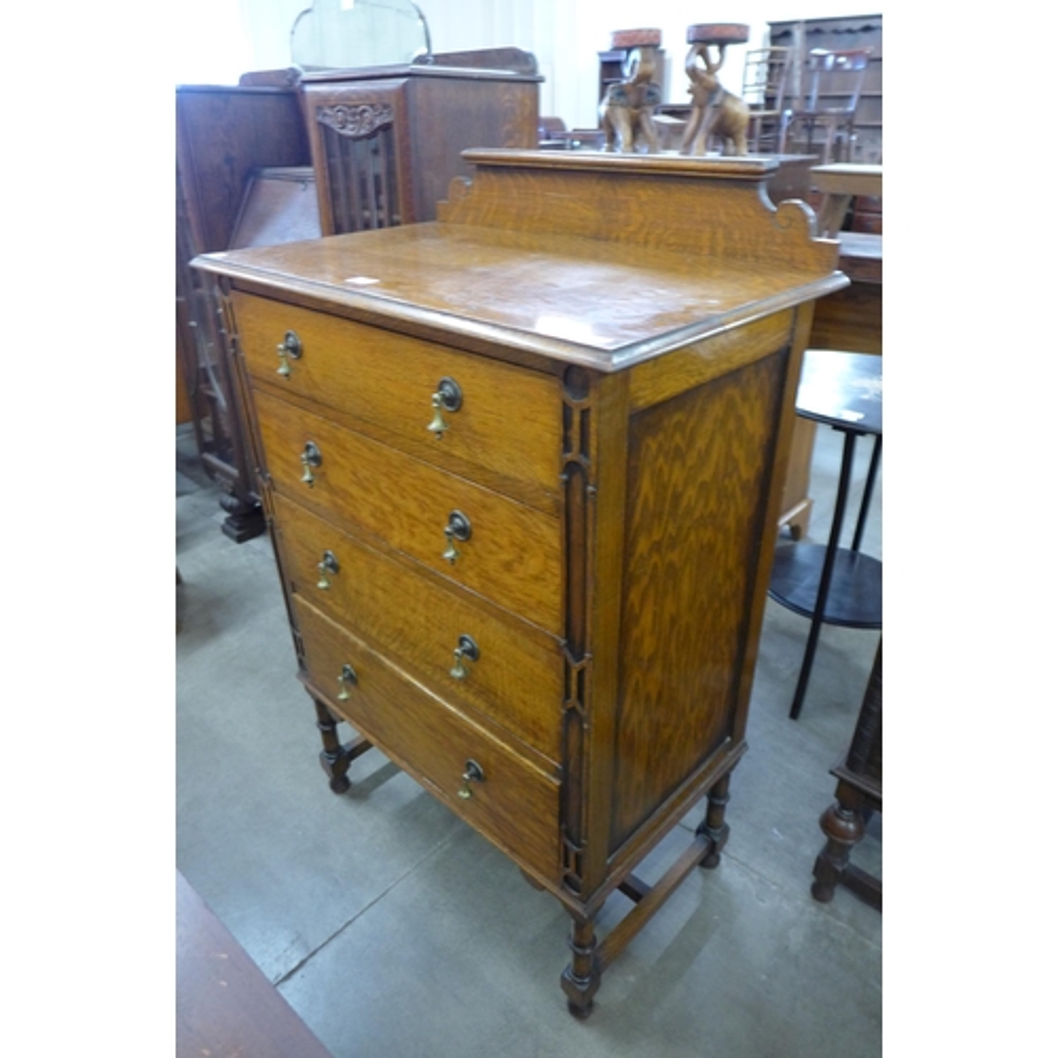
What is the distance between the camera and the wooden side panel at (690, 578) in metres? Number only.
1.66
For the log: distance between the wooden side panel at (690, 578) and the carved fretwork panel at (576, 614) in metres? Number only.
0.26
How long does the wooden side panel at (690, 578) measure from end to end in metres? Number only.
0.78
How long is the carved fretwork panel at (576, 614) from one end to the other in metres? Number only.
0.71
